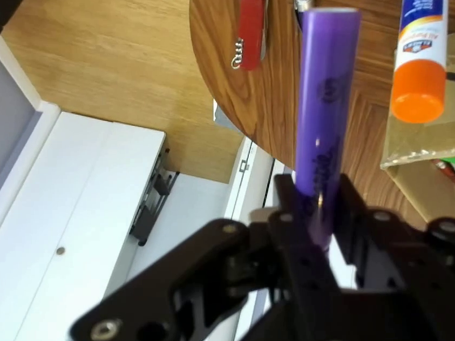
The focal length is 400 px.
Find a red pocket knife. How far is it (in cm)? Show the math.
Position in the image: (252, 30)
Edge pixels: (239, 23), (266, 28)
Span in pixels = √((266 − 239)² + (28 − 23)²) = 27 px
Actual span ≈ 2.2 cm
Depth = focal length × actual span ÷ span in pixels = 400 × 2.2 ÷ 27 = 32.6 cm
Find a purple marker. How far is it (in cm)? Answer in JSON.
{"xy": [329, 89], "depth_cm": 12.4}
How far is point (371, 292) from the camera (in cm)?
9.6
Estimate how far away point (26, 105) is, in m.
2.44
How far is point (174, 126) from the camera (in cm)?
246.1
